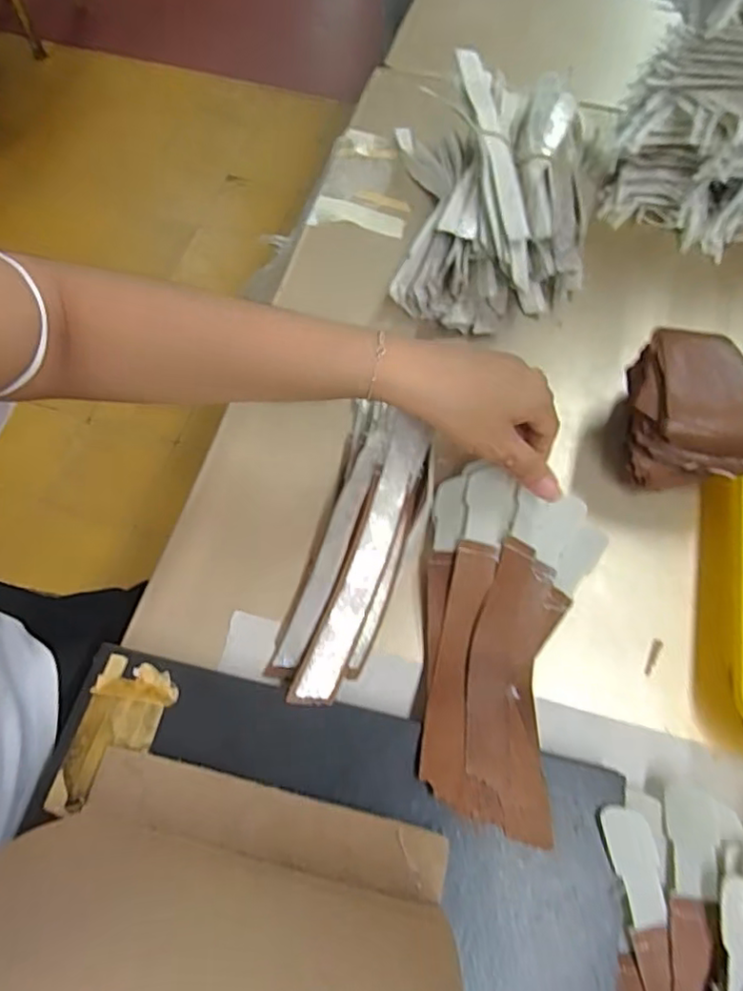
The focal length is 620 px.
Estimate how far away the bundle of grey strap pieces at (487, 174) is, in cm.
51.6
